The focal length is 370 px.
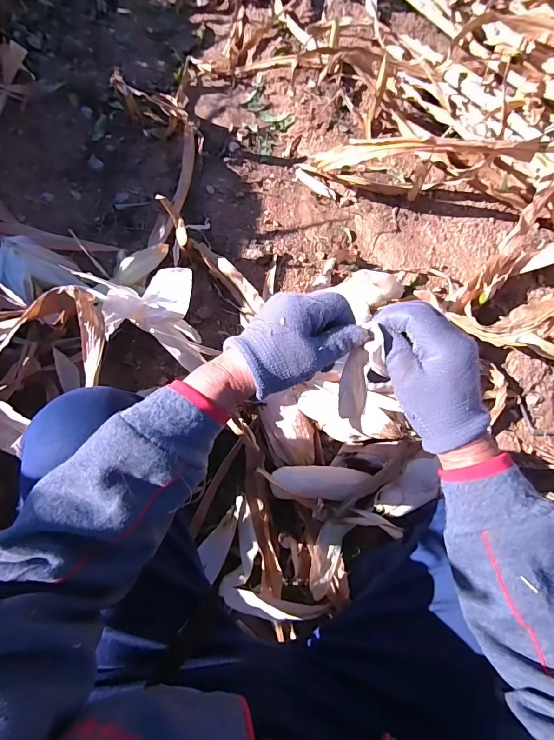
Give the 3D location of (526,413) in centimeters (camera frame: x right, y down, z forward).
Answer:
(54.0, 9.3, 79.6)

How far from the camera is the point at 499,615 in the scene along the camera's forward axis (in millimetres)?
256

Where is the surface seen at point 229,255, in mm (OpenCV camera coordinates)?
(-117, -280, 901)

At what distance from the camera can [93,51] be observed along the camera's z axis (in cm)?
109.6

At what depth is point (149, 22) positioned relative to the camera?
3.829 feet

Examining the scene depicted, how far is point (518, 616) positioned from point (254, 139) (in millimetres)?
1159

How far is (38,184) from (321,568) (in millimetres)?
1083

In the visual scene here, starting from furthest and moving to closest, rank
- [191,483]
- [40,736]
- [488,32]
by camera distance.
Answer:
[488,32] → [191,483] → [40,736]

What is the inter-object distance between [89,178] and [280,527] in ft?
3.19

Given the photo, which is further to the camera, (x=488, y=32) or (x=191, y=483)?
(x=488, y=32)

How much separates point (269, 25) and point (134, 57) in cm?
43.1

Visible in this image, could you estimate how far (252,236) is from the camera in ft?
3.05

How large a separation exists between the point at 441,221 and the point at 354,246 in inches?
9.20

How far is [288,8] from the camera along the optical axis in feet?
3.79

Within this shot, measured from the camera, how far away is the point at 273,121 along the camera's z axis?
1.08 metres

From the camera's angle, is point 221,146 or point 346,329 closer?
point 346,329

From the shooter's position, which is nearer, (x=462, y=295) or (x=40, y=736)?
(x=40, y=736)

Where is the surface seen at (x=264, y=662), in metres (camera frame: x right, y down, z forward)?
(-0.012, 0.281, 0.354)

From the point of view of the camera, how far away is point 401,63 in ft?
3.45

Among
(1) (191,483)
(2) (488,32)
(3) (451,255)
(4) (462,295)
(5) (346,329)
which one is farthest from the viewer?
(2) (488,32)

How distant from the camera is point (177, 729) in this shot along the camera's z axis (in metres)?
0.20

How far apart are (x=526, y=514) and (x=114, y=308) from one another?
0.53m

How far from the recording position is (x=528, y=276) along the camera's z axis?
89.9 cm
